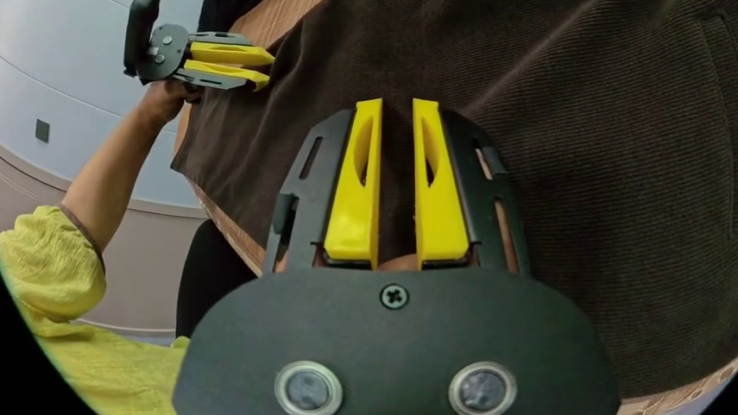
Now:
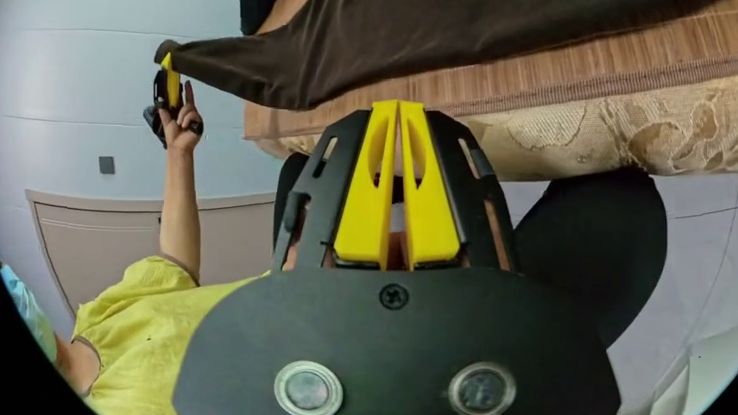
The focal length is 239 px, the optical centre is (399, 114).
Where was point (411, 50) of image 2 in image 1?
hidden
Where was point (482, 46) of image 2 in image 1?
hidden
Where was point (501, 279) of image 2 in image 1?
on the gripper
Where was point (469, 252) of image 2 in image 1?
on the gripper
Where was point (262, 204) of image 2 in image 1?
[185, 218]
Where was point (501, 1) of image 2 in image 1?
hidden
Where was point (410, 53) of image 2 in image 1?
hidden
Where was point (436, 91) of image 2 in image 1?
hidden
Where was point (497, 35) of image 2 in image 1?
hidden
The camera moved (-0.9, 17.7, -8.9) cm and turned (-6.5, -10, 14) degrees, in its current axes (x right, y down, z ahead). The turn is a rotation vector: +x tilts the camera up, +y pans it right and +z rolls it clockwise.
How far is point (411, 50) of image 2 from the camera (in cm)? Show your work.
Same point in image 1: hidden, so can't triangulate
Depth: about 27.8 cm
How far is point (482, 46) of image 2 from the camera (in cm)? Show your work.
Same point in image 1: hidden, so can't triangulate
Depth: about 21.9 cm
